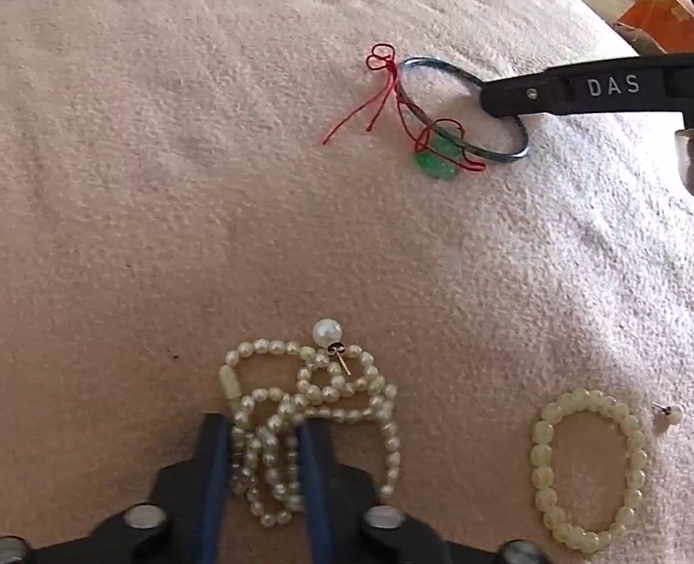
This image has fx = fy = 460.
The range from the camera to the surface at (129, 139) is 14.7 cm.
The range from the camera to the surface at (15, 60) is 15.5 cm.
The range from the camera to the surface at (481, 440) is 13.0 cm.
The range from the camera to the surface at (482, 148) is 18.9 cm.
The range from the camera to the surface at (400, 338) is 13.8 cm.
The range from the camera to the surface at (68, 15) is 17.7 cm.
Along the camera's viewing axis, the surface at (604, 174) is 21.3 cm out.
